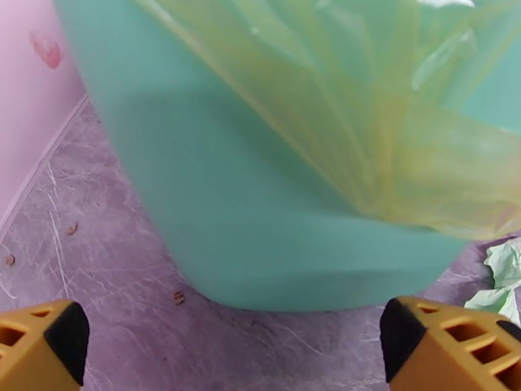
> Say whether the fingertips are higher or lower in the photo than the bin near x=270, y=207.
lower
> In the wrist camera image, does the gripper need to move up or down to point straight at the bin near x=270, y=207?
up
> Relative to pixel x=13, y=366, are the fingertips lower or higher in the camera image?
higher
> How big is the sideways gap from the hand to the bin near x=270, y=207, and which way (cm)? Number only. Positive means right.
0.8
